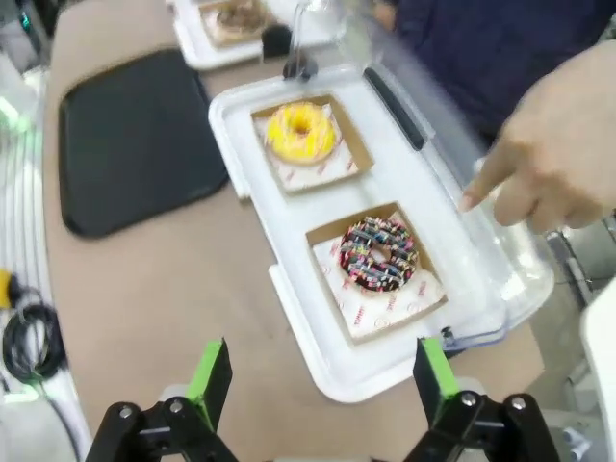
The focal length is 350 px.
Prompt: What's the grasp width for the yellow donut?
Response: 93 mm

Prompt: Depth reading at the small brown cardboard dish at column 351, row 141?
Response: 473 mm

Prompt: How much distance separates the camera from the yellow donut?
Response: 460 mm

